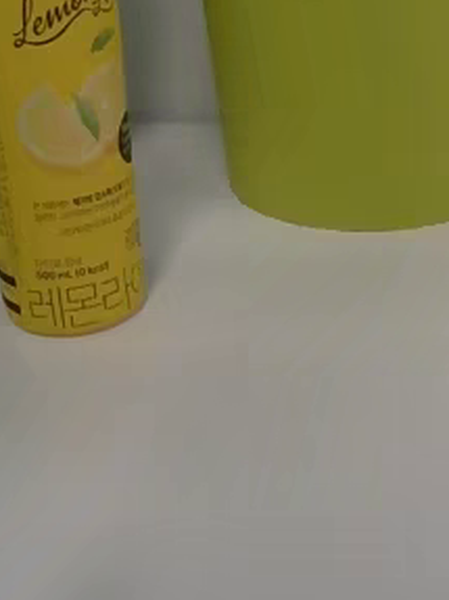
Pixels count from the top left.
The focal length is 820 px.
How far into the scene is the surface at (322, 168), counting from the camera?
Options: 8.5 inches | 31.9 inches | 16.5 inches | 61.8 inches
16.5 inches

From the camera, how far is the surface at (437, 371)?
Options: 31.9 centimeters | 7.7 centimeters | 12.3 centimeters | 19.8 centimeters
31.9 centimeters

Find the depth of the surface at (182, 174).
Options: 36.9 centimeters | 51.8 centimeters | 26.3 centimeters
51.8 centimeters

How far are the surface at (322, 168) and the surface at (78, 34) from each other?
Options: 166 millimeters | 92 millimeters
166 millimeters

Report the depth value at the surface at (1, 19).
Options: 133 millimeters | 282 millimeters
282 millimeters

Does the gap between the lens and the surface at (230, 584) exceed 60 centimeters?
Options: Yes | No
No

